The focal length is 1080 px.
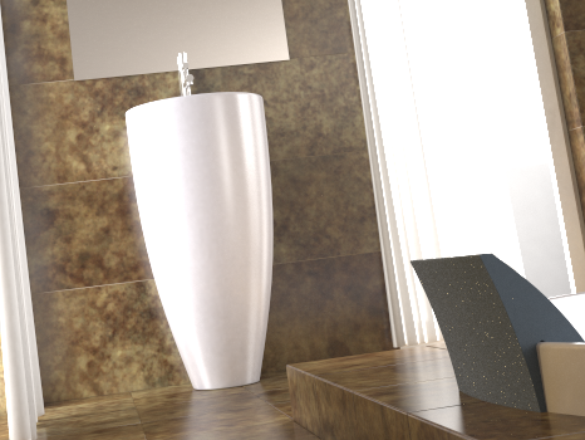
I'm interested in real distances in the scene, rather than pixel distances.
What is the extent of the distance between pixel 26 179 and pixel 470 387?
2.34 metres

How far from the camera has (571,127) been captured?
162 inches

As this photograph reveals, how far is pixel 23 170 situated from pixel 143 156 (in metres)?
0.52

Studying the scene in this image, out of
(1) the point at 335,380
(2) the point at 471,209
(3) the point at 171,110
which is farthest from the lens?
(2) the point at 471,209

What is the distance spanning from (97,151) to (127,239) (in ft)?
1.05

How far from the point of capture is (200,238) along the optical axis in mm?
3349

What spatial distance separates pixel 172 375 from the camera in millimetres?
3726

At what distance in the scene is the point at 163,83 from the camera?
3.78 meters

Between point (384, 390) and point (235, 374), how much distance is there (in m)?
1.59

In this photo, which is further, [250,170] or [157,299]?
[157,299]

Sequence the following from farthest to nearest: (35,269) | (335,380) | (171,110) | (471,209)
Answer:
(471,209), (35,269), (171,110), (335,380)

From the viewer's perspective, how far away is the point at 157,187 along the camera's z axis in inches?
133

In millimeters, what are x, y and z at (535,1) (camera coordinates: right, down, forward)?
(932, -837, 4155)

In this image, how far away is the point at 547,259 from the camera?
6.72m

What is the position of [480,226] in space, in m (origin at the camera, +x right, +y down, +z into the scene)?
(0.66, 0.02, 3.92)

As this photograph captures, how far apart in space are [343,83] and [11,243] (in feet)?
5.35

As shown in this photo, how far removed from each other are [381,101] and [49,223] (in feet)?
4.06

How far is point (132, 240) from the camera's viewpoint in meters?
3.73

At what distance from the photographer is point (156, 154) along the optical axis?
3.38 m

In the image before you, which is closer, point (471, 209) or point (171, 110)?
point (171, 110)

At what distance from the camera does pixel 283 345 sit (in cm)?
380

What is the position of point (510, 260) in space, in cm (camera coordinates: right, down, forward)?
(76, 13, 390)

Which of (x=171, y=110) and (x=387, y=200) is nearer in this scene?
(x=171, y=110)
